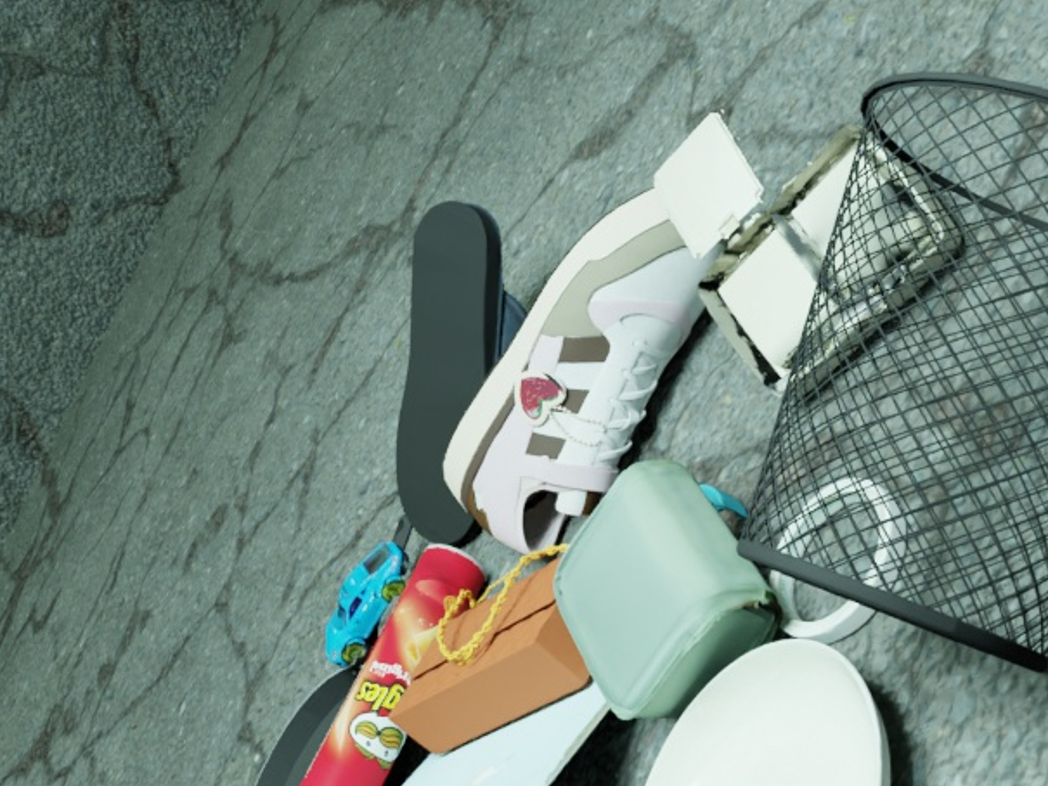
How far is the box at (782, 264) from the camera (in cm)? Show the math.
Edges: (698, 124), (884, 326)
Real size across the line of sight ~ 16.3 cm
Apparent size = sqrt((884 - 698)**2 + (326 - 124)**2) = 275 px
Focal length ~ 1590 px
Depth = focal length * real size / apparent size = 1590 * 16.3 / 275 = 94.2 cm
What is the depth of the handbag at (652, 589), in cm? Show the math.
Edges: (630, 465), (759, 646)
Real size across the line of sight ~ 12.4 cm
Apparent size = sqrt((759 - 630)**2 + (646 - 465)**2) = 222 px
Depth = focal length * real size / apparent size = 1590 * 12.4 / 222 = 88.8 cm
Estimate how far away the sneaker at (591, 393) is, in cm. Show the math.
Edges: (677, 224), (480, 528)
Real size across the line of sight ~ 24.5 cm
Apparent size = sqrt((677 - 480)**2 + (528 - 224)**2) = 362 px
Depth = focal length * real size / apparent size = 1590 * 24.5 / 362 = 107.6 cm
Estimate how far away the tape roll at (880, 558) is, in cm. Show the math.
Edges: (838, 478), (838, 641)
Real size across the line of sight ~ 8.7 cm
Apparent size = 641 - 478 = 163 px
Depth = focal length * real size / apparent size = 1590 * 8.7 / 163 = 84.9 cm
